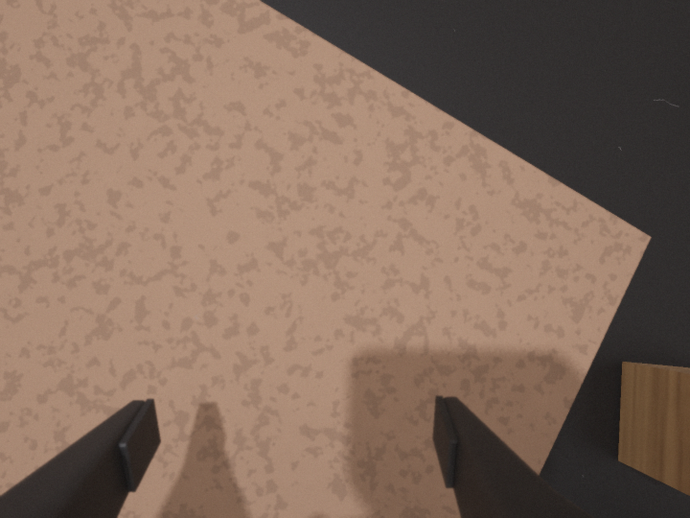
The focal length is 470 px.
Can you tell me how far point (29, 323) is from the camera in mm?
128

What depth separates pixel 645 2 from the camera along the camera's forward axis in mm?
244

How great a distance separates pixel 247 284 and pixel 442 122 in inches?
3.01

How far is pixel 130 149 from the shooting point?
13.5 centimetres

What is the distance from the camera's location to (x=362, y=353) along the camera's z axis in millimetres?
137

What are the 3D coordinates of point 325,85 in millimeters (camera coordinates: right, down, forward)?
(-6, -52, 142)

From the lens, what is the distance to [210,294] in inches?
5.26

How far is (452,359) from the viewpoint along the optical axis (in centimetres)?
14.0

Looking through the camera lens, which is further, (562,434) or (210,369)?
(562,434)

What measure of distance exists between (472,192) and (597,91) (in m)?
0.142

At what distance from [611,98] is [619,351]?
12.5 centimetres

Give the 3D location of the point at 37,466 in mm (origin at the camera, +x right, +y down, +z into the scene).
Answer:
(-81, 55, 125)

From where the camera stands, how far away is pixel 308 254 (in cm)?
13.8

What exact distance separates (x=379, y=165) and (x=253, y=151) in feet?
0.122

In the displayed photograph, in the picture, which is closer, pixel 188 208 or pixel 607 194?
pixel 188 208

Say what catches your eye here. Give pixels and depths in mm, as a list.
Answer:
- box (274, 264): 136 mm

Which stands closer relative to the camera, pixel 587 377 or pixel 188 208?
pixel 188 208

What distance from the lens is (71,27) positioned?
0.136 meters
